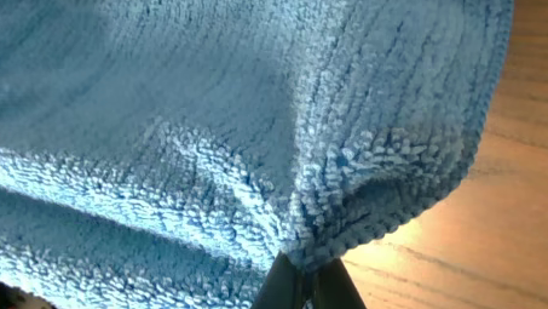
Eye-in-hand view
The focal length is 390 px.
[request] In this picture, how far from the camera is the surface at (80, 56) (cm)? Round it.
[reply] Approximately 22 cm.
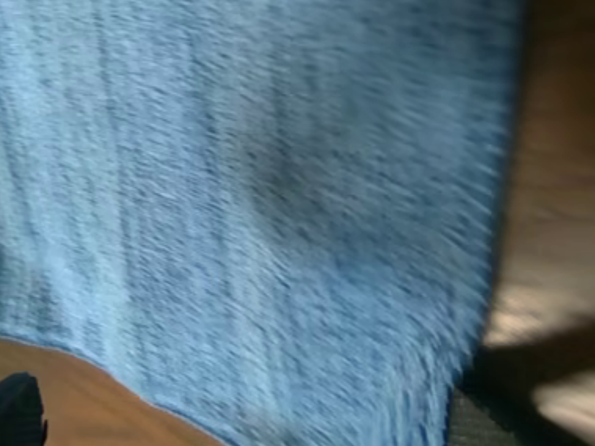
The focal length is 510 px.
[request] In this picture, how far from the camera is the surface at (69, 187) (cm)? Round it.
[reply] Approximately 16 cm.
